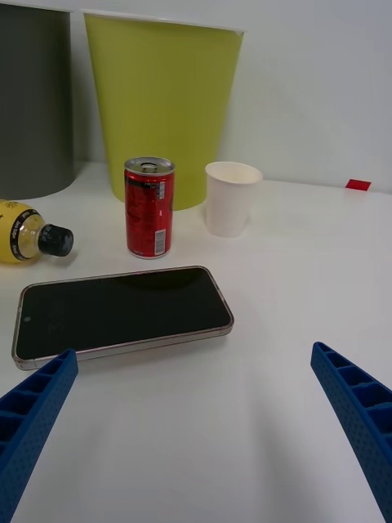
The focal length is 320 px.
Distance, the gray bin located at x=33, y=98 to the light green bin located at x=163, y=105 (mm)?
164 mm
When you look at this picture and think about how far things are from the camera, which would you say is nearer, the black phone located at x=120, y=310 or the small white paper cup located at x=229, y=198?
Looks like the black phone.
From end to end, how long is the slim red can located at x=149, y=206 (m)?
close to 0.112 m
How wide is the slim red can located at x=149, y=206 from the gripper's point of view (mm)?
My estimate is 50 mm.
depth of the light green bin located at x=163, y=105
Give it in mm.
Around 379 mm.
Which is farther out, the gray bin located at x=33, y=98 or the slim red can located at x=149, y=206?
The gray bin is more distant.
